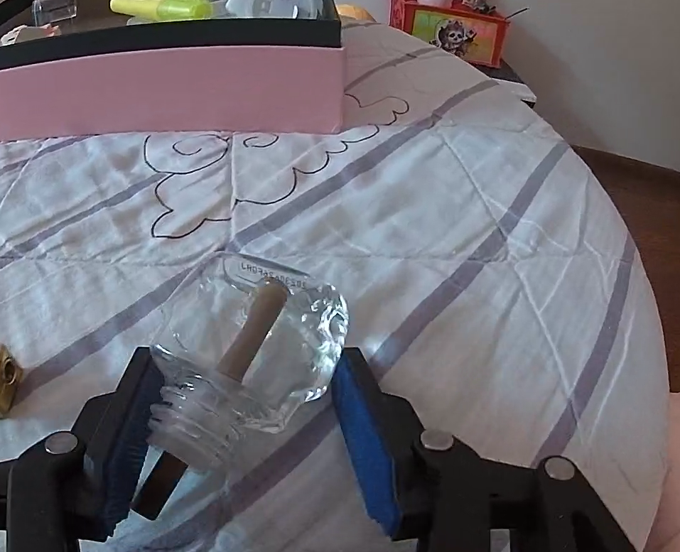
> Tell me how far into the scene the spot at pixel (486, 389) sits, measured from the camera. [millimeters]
About 126 millimeters from the camera.
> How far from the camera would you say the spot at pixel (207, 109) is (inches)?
The depth is 7.8 inches.
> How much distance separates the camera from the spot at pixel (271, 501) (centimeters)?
The camera is 9.8 centimeters from the spot at pixel (271, 501).
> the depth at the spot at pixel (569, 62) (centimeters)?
The camera is 134.7 centimeters from the spot at pixel (569, 62).
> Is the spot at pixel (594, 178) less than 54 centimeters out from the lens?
yep
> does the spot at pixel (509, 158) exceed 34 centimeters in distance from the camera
nope
